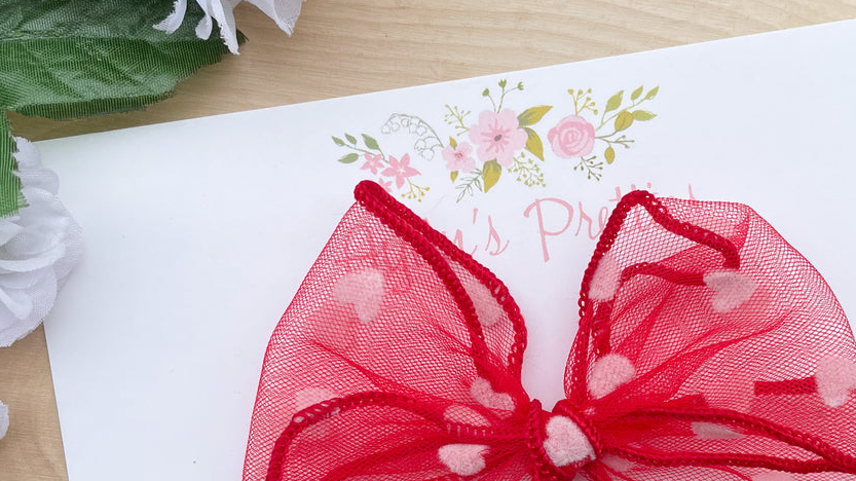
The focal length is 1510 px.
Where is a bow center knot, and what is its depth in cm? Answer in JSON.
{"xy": [561, 441], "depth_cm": 23.8}
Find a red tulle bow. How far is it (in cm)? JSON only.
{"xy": [639, 421], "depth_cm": 24.2}
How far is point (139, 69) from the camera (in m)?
0.24
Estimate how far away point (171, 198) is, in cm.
25.2
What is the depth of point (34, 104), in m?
0.24
